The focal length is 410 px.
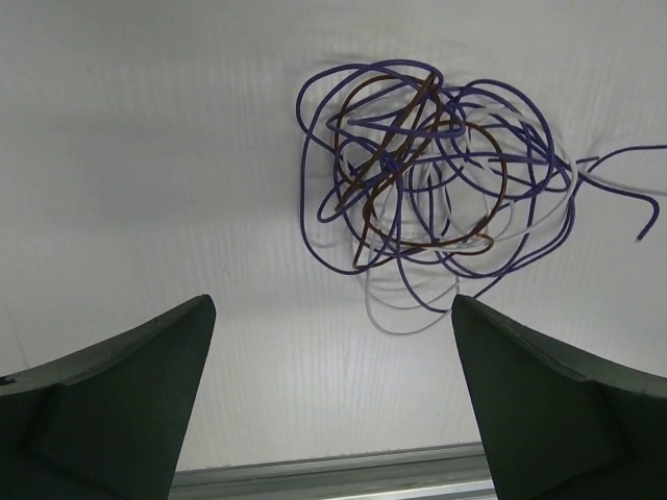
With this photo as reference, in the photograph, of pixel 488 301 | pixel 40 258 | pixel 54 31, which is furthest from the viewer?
pixel 488 301

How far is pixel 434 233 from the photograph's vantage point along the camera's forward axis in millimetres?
213

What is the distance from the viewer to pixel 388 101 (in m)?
0.18

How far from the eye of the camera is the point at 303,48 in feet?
0.56

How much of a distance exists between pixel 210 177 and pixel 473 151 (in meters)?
0.13

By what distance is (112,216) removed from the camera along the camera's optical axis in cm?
18.5

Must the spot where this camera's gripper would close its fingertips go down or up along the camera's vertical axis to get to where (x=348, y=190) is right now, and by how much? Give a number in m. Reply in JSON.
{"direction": "up", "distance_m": 0.049}

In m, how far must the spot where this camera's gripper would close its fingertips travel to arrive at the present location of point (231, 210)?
0.07

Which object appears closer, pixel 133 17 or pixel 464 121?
pixel 133 17

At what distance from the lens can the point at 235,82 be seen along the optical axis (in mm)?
171

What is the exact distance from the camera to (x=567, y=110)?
19.8cm

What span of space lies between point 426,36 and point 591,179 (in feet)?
0.38

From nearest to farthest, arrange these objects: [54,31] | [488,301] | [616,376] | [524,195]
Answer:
[616,376], [54,31], [524,195], [488,301]

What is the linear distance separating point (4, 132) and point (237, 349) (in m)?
0.14

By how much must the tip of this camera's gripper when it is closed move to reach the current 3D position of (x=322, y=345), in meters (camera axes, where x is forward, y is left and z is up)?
(0.081, 0.006, -0.033)

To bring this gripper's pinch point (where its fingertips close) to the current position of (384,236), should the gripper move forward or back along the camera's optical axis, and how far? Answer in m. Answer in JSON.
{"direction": "forward", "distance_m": 0.057}

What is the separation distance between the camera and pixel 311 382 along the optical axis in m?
0.24

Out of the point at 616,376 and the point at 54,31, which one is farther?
the point at 54,31

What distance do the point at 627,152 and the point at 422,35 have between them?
0.13m

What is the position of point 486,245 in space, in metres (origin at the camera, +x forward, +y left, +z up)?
(0.220, -0.081, 0.006)

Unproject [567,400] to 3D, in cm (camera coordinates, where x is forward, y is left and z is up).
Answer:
(7.6, -4.3, -2.7)

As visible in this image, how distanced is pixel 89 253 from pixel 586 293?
10.75 inches

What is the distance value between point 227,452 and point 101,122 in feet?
0.65

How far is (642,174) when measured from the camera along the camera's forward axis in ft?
0.71

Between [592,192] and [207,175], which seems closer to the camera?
[207,175]

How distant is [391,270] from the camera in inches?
8.59

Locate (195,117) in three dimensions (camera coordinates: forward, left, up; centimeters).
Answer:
(17.4, 6.0, 6.0)
